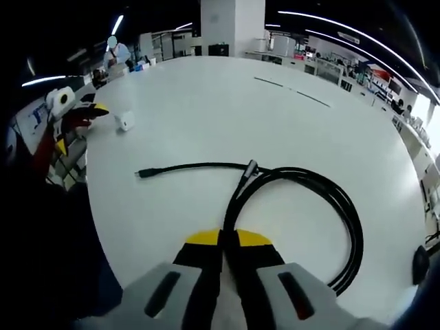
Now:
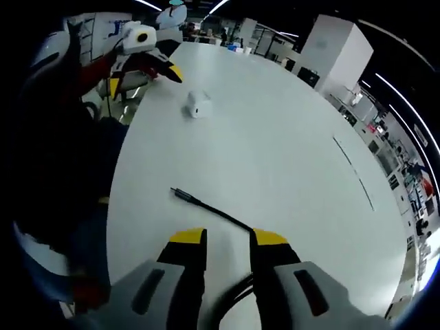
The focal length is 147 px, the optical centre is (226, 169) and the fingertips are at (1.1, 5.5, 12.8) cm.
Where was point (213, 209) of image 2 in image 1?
[174, 167]
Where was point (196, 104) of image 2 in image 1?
[122, 119]
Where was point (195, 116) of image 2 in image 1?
[126, 129]
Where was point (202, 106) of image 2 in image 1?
[127, 118]
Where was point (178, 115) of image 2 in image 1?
[116, 136]
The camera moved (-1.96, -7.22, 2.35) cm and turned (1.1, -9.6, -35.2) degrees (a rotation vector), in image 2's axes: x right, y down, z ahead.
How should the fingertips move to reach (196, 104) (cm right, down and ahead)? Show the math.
Same point in image 1: (122, 119)
Lens distortion: too large to triangulate
Depth ~ 22.6 cm
Right of the camera ~ -5.1 cm
Down from the camera ~ -10.8 cm
From the fingertips = (right, down, depth) - fingertips = (-5.1, -10.8, 22.6) - (1.1, 5.5, 12.8) = (-6.2, -16.3, 9.8) cm
If I closed now, would that point be between the fingertips? no
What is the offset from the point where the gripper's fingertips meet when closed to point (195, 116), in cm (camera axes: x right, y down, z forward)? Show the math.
Same point in image 1: (126, 129)
Lens distortion: too large to triangulate
Depth ~ 24.4 cm
Right of the camera ~ -5.5 cm
Down from the camera ~ -9.3 cm
From the fingertips = (right, down, depth) - fingertips = (-5.5, -9.3, 24.4) - (1.1, 5.5, 12.8) = (-6.6, -14.8, 11.6) cm
If I closed now, would that point be between the fingertips? no
